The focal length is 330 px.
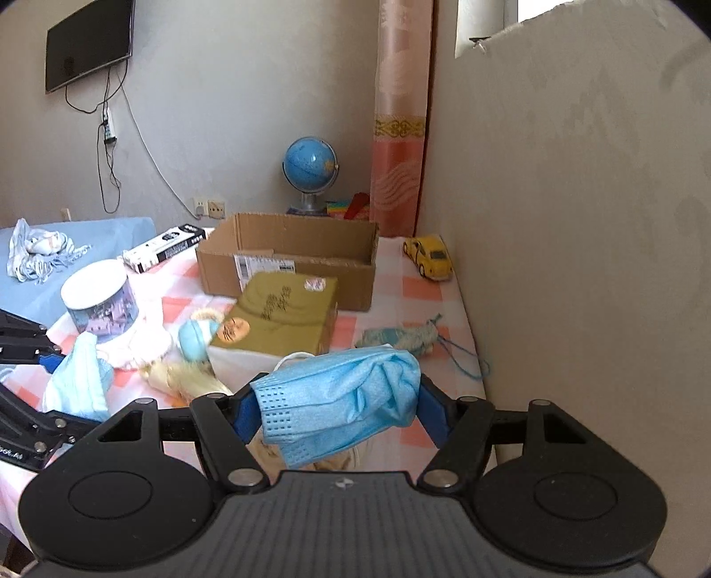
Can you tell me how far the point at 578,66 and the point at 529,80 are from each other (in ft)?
0.301

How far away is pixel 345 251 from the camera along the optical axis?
19.63 inches

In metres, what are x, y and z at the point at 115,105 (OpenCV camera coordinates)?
(-1.146, -0.995, 1.133)

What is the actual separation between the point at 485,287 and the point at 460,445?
0.326 meters

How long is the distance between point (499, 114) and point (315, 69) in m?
1.081

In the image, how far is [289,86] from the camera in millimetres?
1120

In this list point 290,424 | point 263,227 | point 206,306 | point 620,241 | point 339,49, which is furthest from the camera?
point 339,49

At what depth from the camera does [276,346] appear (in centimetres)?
26.4

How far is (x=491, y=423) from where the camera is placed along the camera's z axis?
7.9 centimetres

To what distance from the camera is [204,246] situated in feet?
1.324

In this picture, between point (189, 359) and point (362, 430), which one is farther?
point (189, 359)

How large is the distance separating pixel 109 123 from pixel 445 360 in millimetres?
1828

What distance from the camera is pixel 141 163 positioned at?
4.339 ft

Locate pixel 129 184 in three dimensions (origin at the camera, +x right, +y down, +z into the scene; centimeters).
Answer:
(-112.1, -62.5, 138.4)

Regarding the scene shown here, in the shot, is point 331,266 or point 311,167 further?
point 311,167

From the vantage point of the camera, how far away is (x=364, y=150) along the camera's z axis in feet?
4.095

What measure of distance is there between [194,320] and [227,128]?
1254mm

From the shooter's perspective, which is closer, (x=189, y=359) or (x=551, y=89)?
(x=551, y=89)

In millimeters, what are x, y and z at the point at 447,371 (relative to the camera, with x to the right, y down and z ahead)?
(106, 68, 326)

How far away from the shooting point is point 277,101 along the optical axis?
115.8 centimetres

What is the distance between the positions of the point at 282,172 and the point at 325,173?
28.5 centimetres

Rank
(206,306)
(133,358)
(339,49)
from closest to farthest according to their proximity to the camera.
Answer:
(133,358) → (206,306) → (339,49)

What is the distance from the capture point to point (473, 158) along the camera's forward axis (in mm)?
421
